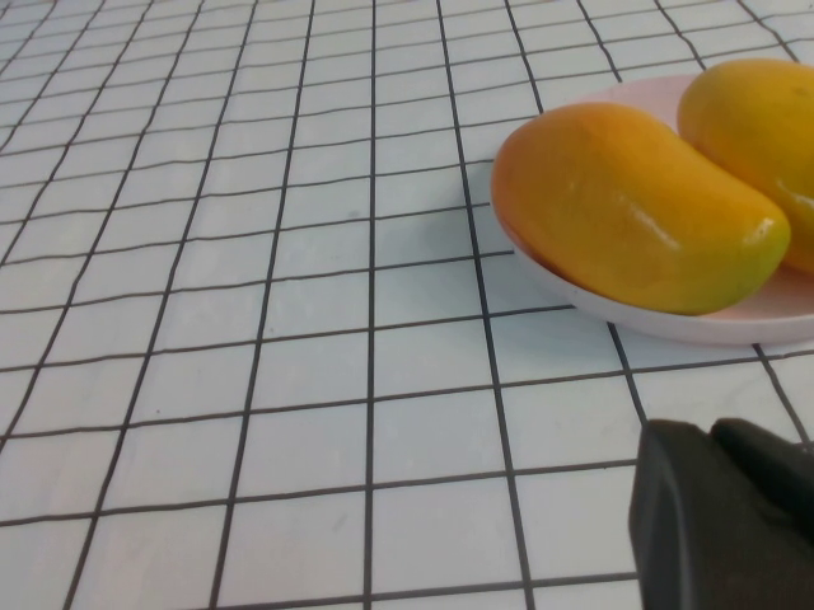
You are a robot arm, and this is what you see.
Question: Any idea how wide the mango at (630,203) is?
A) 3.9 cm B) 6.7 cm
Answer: B

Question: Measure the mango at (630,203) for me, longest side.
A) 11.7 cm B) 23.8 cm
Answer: A

